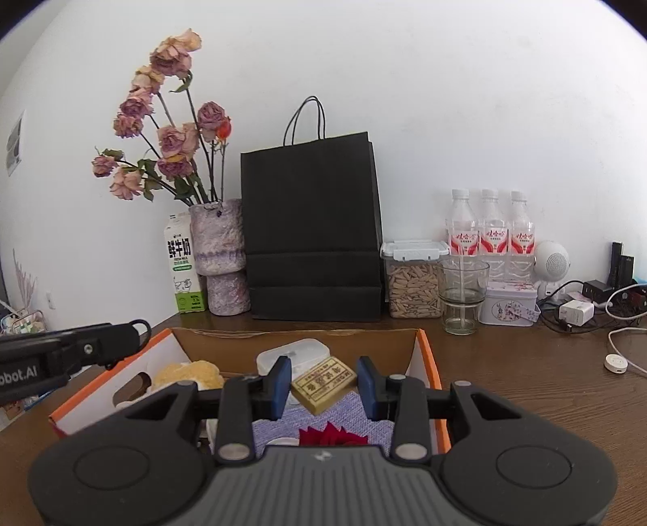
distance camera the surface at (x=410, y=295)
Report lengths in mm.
502 mm

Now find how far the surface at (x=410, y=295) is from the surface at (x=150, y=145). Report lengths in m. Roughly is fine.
0.77 m

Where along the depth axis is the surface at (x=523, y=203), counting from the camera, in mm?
464 mm

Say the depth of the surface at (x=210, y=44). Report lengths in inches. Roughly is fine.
21 in

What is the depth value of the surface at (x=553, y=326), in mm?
402 mm

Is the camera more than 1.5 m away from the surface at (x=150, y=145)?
no

